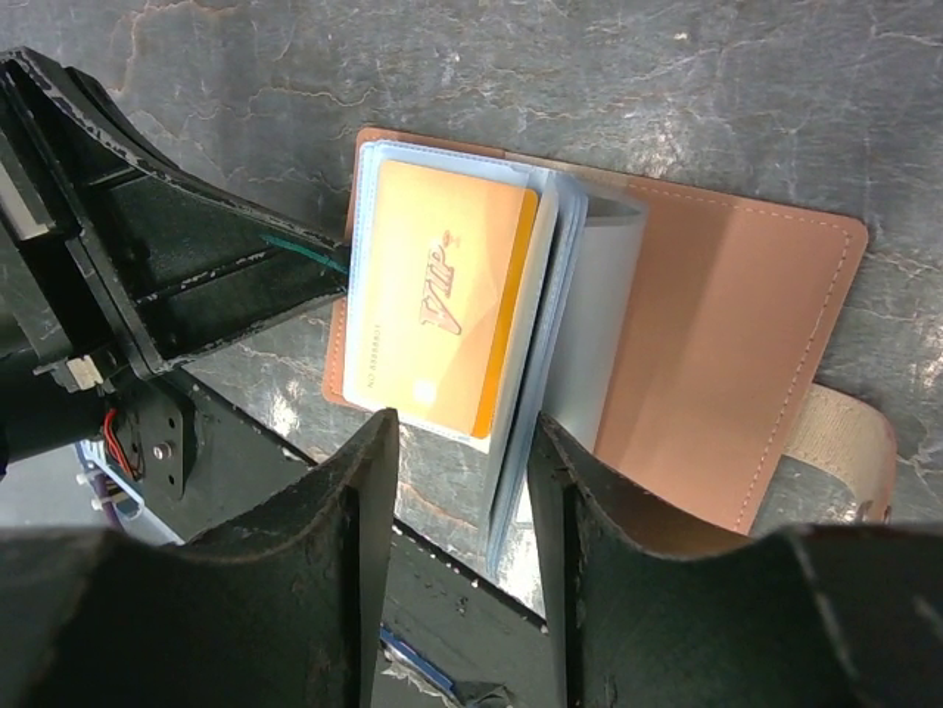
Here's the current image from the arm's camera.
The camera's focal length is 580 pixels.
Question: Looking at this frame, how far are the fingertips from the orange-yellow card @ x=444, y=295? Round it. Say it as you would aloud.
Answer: six centimetres

